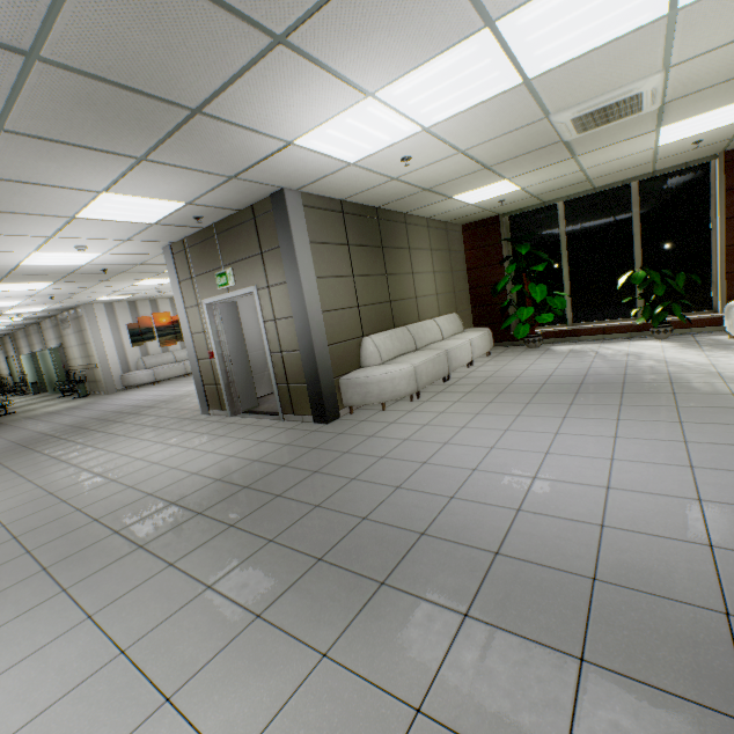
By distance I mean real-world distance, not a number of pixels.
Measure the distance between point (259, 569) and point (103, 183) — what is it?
4135mm

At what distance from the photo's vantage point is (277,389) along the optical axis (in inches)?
232

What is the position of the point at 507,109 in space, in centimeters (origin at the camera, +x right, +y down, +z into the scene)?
(142, -260, 375)

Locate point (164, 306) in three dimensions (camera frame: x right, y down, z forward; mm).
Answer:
(-8360, -2518, 15290)

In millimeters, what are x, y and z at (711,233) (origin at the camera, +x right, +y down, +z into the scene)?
(6694, -2602, 7226)

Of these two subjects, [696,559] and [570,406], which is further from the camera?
[570,406]

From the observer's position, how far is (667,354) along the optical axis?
6.18 metres

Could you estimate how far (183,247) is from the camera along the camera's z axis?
660 centimetres

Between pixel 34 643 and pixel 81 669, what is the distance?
1.66ft

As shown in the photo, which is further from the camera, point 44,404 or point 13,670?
point 44,404

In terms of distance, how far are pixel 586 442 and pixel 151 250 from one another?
771 cm

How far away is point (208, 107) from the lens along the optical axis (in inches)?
114

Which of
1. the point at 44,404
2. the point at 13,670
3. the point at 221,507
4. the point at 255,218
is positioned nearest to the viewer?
the point at 13,670

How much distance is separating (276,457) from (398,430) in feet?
5.03

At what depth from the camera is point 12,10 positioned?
1.84 meters

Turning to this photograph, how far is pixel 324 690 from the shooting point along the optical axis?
158cm

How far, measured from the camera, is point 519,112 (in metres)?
3.87

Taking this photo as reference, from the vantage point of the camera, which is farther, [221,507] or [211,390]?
[211,390]

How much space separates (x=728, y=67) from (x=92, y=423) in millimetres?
11783

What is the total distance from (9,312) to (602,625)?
16.5 metres

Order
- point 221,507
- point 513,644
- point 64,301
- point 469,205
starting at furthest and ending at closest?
point 64,301
point 469,205
point 221,507
point 513,644

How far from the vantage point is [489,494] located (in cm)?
287

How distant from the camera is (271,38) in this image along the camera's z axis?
7.55ft
